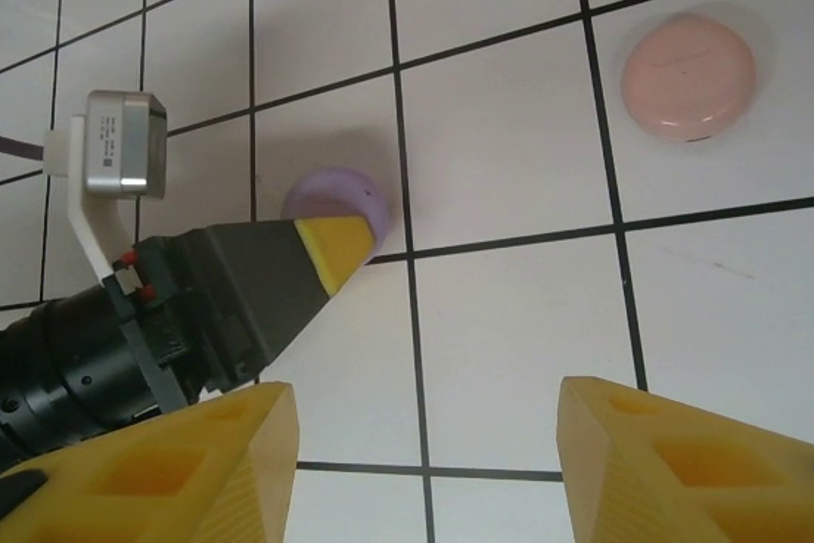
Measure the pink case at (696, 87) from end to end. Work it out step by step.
Real size: about 5.0 cm
Endpoints: (645, 36), (732, 123)
Size in the image = sqrt((732 - 645)^2 + (123 - 36)^2) = 123 px
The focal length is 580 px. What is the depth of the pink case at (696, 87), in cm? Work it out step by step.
Distance from the camera = focal length * real size / size in the image = 580 * 5.0 / 123 = 23.6 cm
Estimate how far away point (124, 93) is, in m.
0.230
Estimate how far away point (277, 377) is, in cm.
31.3
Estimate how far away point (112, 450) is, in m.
0.068
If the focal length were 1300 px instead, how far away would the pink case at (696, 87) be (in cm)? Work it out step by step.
Distance from the camera = focal length * real size / size in the image = 1300 * 5.0 / 123 = 52.8 cm
